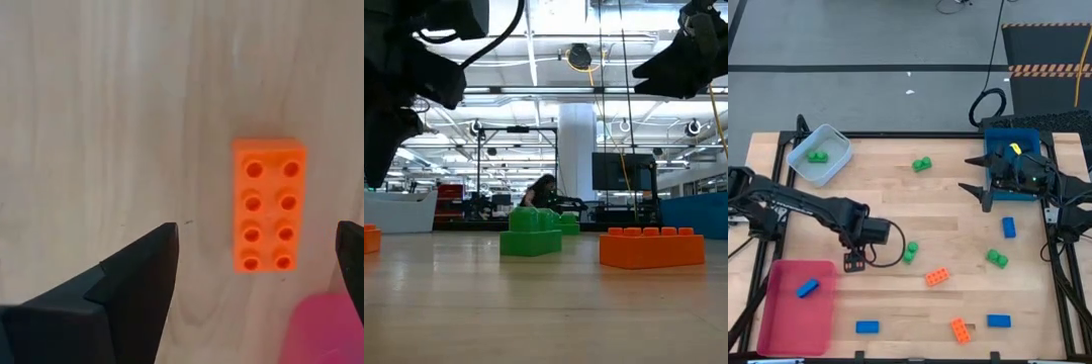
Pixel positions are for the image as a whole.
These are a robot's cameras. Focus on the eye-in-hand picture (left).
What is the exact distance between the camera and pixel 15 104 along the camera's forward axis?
155 mm

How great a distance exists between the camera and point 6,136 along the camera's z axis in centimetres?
16.0

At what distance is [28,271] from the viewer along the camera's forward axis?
0.609ft

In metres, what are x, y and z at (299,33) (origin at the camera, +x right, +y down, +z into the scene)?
(0.051, -0.065, 0.136)

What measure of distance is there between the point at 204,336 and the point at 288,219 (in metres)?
0.099

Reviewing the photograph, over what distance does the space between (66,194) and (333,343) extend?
0.149 meters

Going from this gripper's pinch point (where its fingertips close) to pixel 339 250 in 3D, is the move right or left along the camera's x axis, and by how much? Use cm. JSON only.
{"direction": "right", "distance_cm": 2.6}

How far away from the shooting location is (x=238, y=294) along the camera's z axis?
18.5 centimetres

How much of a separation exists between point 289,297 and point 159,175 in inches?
4.12

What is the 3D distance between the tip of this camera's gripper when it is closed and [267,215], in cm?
4.1

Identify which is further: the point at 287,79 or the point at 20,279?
the point at 20,279

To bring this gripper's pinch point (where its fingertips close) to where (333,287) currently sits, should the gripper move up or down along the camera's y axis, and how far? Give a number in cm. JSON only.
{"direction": "down", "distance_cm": 4.2}

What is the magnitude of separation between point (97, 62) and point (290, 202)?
0.104m

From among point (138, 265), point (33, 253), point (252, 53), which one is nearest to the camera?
point (138, 265)

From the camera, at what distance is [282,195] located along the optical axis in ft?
0.454

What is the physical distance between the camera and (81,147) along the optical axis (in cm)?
16.0

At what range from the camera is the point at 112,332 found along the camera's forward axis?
2.53 inches

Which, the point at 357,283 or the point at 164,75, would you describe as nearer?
the point at 357,283

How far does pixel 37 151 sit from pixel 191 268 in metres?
0.096

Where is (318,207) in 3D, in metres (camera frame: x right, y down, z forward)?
(0.071, 0.014, 0.164)

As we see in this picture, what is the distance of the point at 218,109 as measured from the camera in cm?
15.0

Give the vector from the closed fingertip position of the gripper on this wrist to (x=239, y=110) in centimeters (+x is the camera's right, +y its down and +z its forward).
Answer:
(0.1, -5.3, 4.2)

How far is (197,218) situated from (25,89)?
9.7cm

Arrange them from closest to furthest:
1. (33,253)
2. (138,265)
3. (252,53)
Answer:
(138,265) < (252,53) < (33,253)

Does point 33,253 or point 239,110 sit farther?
point 33,253

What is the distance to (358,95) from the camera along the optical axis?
0.143m

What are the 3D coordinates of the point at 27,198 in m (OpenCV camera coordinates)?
(-0.074, 0.008, 0.171)
